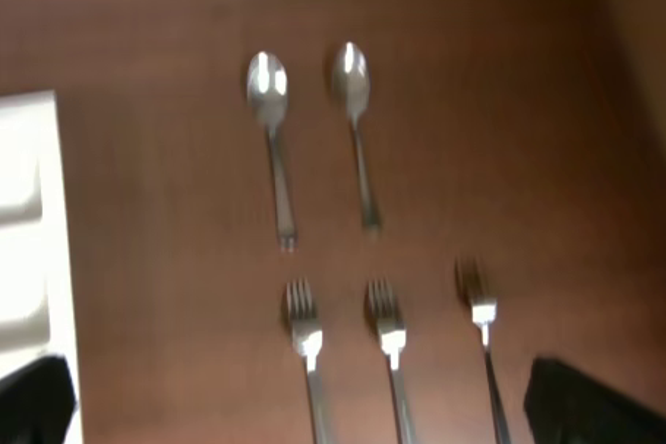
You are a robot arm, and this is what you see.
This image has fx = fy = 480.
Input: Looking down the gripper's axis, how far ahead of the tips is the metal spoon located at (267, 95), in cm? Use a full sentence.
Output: Along the gripper's pointing direction, the metal spoon located at (267, 95) lies ahead of the fingertips by 41.2 centimetres.
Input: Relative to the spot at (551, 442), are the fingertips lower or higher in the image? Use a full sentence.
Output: The fingertips are higher in the image.
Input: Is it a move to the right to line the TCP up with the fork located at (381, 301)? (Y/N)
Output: Y
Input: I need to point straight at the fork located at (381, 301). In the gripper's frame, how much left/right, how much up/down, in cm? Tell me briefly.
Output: It's 8.0 centimetres to the right and 19.7 centimetres down.
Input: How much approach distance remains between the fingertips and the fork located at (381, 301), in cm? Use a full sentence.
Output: Along the tool axis, the fork located at (381, 301) sits beyond the tool tip by 29.8 centimetres.
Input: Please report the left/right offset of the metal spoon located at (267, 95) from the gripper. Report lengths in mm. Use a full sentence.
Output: Relative to the jaws, the side-to-side position of the metal spoon located at (267, 95) is 31 millimetres to the left.
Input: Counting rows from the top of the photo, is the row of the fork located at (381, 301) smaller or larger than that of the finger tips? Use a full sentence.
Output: The row number is smaller for the fork located at (381, 301).
